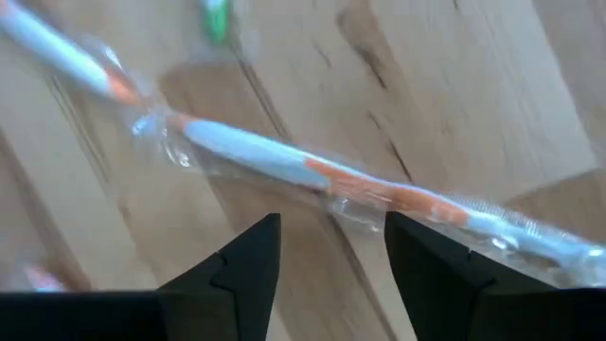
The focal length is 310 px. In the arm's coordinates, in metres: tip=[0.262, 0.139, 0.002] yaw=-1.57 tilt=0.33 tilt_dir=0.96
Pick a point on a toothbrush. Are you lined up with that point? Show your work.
Toothbrush: pixel (24, 26)
Spot straight below the gripper: (344, 213)
Offset right in the picture ≈ -0.139 m
Offset up in the picture ≈ 0.075 m
Picture right, in the arm's axes = (cos(yaw), sin(yaw)) = (cos(-1.57), sin(-1.57)) = (0.001, -1.000)
Picture up, in the arm's axes = (-sin(yaw), cos(yaw)) = (1.000, 0.001)
Move = offset right × picture right + offset up × picture up = -0.139 × (0.001, -1.000) + 0.075 × (1.000, 0.001) = (0.075, 0.139) m
Goal = tip + move = (0.262, 0.139) + (0.075, 0.139) = (0.337, 0.278) m
Length of the move = √(0.075² + 0.139²) = 0.158 m
Lined up (within 0.02 m)? 0.158 ≥ 0.02, so no
